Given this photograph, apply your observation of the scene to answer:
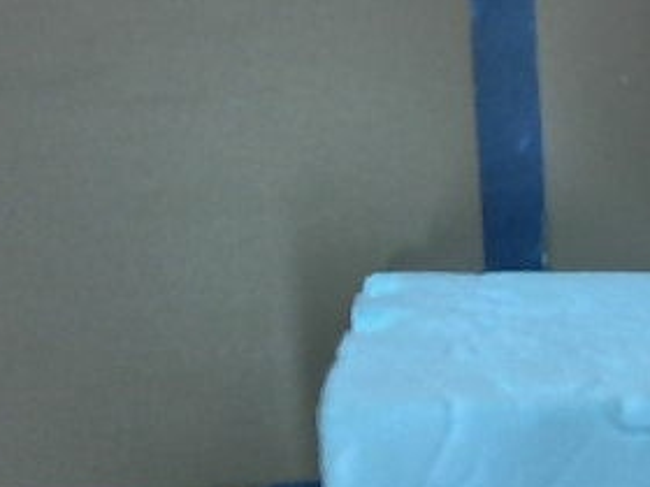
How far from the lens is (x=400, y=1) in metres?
0.159

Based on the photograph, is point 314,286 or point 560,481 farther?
point 314,286

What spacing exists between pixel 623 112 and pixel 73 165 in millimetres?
84

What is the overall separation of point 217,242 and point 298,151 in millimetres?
19

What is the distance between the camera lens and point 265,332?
17.3 cm

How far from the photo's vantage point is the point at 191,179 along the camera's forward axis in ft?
0.556

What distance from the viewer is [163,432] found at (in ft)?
0.588

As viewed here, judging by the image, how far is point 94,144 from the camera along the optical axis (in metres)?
0.170

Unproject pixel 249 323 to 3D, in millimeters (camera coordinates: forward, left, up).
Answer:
(173, 12, -13)

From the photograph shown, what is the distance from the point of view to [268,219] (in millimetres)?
169

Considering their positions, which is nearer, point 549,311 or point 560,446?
point 560,446

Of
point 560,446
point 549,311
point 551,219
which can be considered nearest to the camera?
point 560,446

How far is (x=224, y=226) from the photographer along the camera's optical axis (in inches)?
6.71

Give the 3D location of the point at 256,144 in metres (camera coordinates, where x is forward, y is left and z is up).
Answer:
(0.167, 0.010, 0.015)

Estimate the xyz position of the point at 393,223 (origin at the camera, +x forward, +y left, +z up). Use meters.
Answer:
(0.167, -0.011, 0.003)

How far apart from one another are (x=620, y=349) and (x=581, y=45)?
5.2 cm

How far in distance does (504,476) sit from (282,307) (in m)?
0.063

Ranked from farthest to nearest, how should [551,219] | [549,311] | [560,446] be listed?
[551,219], [549,311], [560,446]

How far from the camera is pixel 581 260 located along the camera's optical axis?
0.164 metres

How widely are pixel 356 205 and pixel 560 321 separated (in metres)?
0.041

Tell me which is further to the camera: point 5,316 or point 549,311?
point 5,316

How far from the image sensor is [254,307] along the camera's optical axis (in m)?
0.173

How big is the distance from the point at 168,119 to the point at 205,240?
0.019 metres
